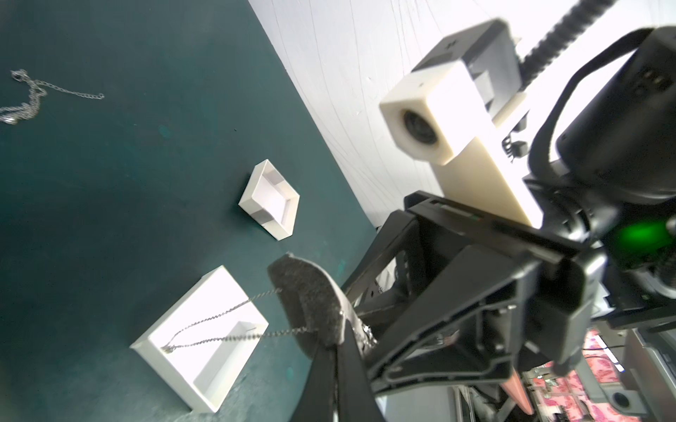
how far apart the surface at column 380, row 213 and the surface at column 347, row 339 -> 23.9 inches
how far apart the surface at column 486, row 162 and the surface at column 364, row 376 -> 3.5 inches
What's the depth to the surface at column 364, row 376? -> 2.7 inches
Tell me how far into the scene the surface at column 473, row 64 sits, measured from the camera. -> 3.5 inches
Quick one: the surface at column 380, row 213 nearer the lens than the surface at column 347, row 339? Reply YES or NO. -> NO
Please verify whether the lens is less than 2 inches from the surface at column 426, row 135. Reply YES or NO. -> NO
